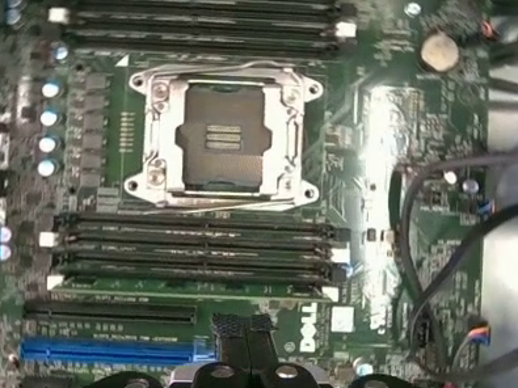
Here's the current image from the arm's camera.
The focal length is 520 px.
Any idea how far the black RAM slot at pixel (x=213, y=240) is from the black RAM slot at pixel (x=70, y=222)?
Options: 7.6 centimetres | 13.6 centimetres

7.6 centimetres

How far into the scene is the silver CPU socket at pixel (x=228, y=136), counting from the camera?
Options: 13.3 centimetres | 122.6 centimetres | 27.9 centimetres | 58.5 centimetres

27.9 centimetres

